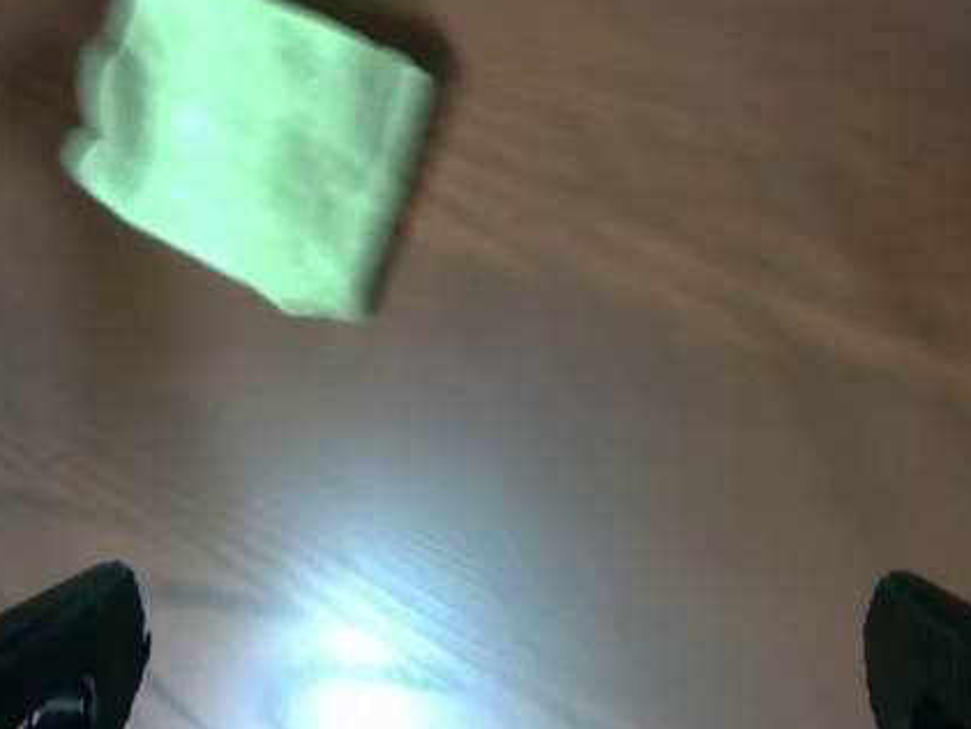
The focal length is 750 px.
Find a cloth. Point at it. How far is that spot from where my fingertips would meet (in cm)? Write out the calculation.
Where the fingertips would meet: at (494, 627), depth ~ 9.5 cm
Cloth: at (243, 148), depth ~ 32.6 cm
Forward = object depth - fingertip depth = 32.6 - 9.5 = 23.1 cm
Right of the fingertips ~ -11.0 cm
Down from the fingertips ~ -12.4 cm
Straight-line distance = sqrt(forward**2 + right**2 + down**2) = sqrt(23.1**2 + (-11.0)**2 + (-12.4)**2) = 28.4 cm
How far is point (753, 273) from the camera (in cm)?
30.9
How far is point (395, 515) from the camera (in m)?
0.337
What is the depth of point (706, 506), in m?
0.303
